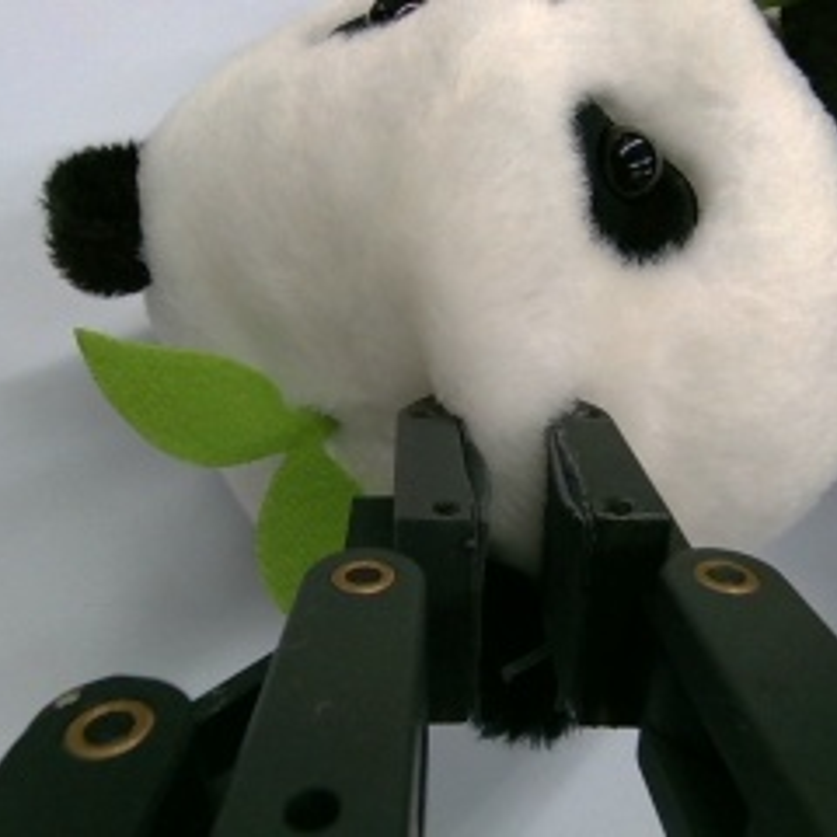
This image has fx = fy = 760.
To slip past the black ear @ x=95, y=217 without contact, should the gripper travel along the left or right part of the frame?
right
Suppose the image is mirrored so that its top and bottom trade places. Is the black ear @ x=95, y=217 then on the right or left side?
left
